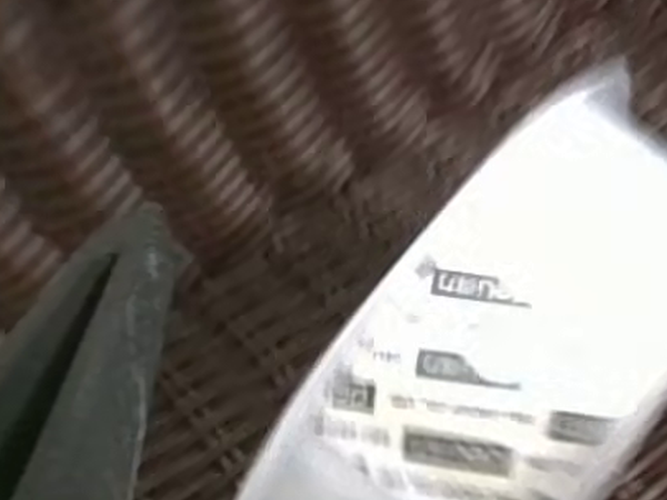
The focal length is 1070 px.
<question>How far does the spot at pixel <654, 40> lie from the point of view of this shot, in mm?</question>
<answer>It's about 268 mm away.</answer>
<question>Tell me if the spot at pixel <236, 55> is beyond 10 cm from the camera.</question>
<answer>yes</answer>
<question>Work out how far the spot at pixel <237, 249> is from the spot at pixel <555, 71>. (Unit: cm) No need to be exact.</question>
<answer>Roughly 9 cm in a straight line.</answer>
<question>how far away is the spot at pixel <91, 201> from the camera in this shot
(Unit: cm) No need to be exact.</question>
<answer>Close to 21 cm.</answer>
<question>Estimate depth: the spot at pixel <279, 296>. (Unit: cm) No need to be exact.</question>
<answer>The spot at pixel <279, 296> sits about 25 cm away.</answer>
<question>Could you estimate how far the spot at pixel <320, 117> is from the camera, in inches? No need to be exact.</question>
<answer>9 in.</answer>
